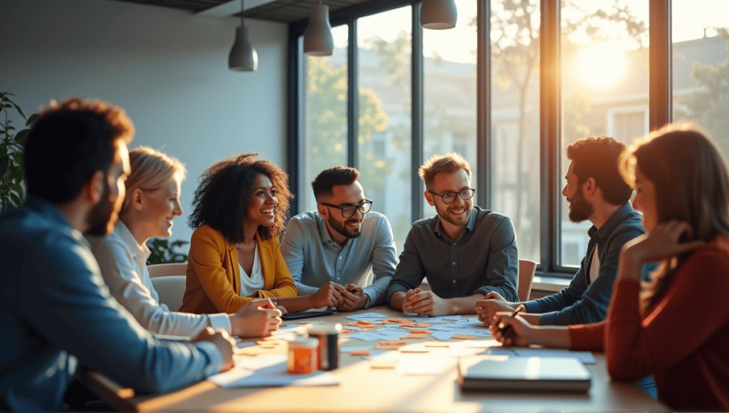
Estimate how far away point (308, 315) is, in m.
2.72
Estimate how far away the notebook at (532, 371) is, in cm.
156.8
